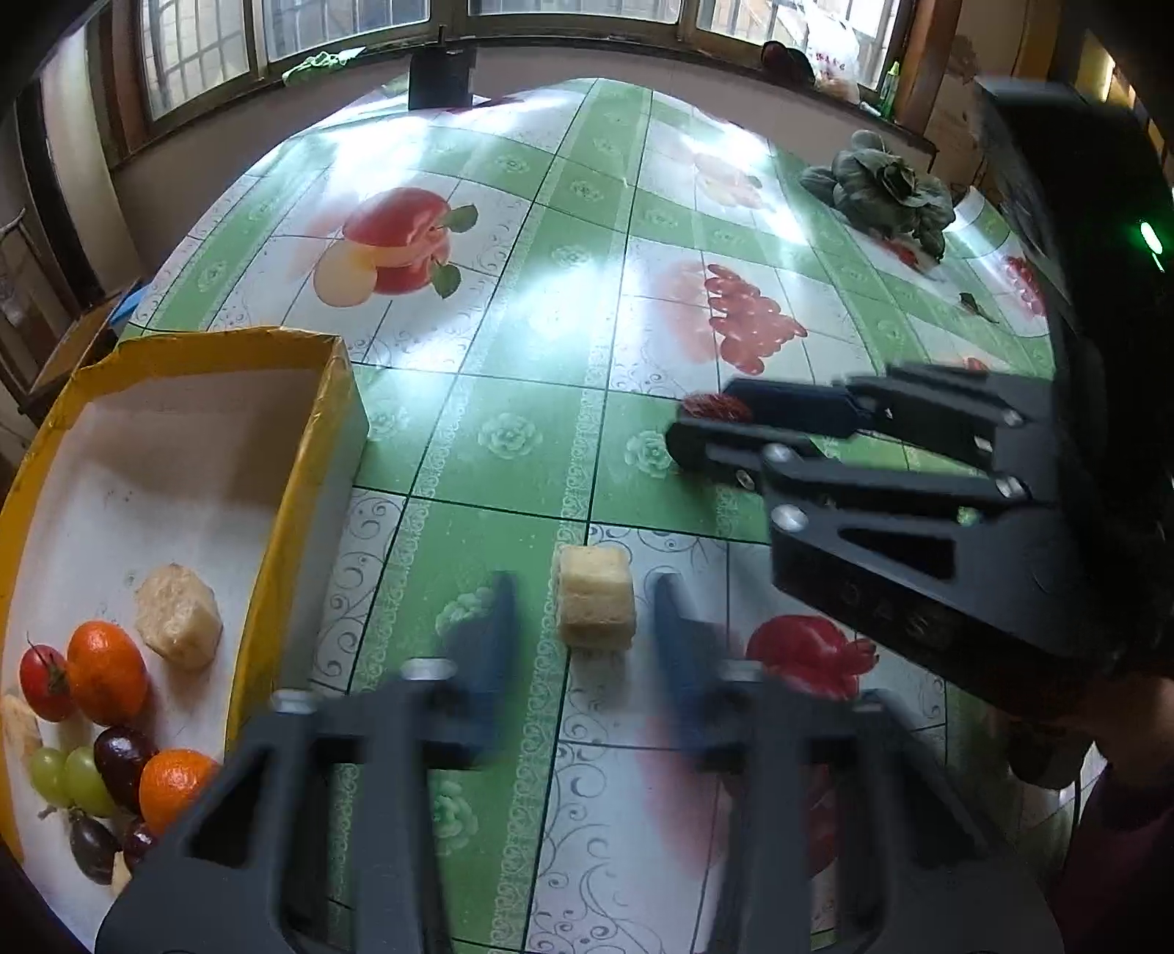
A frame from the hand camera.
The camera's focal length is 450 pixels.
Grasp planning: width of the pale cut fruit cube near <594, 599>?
1.9 cm
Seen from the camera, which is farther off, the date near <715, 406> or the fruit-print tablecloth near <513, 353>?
the fruit-print tablecloth
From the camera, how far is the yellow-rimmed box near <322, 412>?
10.8 cm
